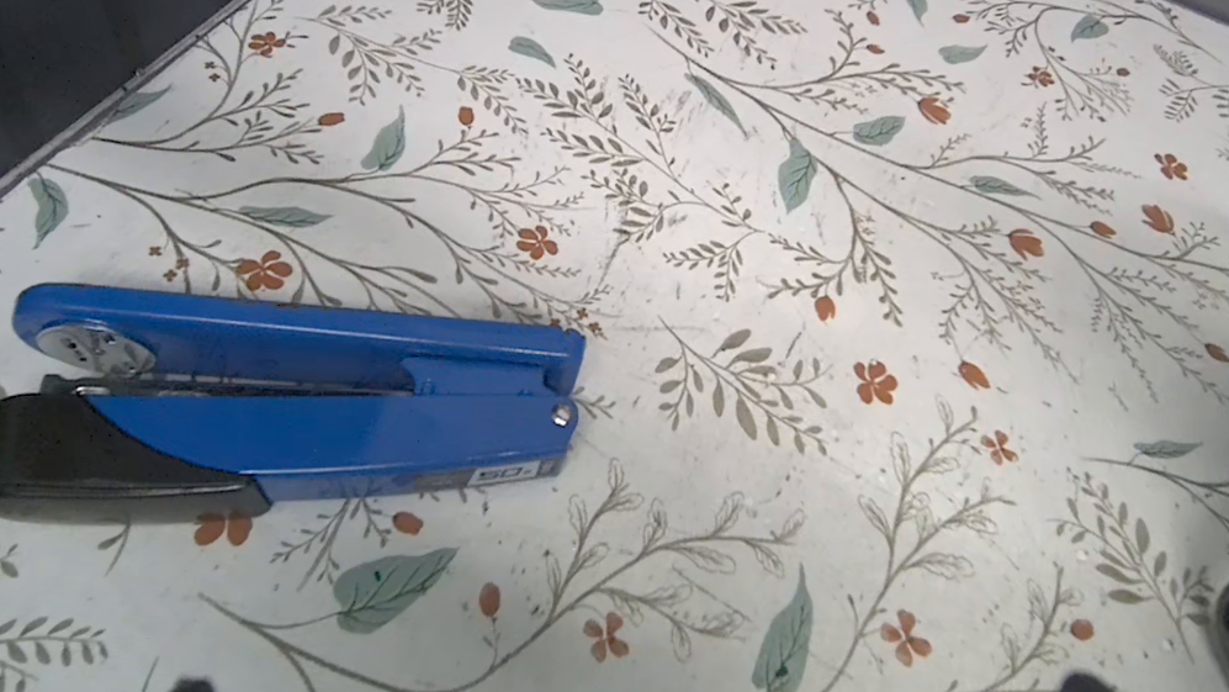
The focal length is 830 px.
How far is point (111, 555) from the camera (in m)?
0.218
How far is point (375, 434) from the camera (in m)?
0.221
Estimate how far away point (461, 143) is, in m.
0.323
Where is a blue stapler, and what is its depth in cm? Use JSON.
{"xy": [233, 407], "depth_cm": 21.7}
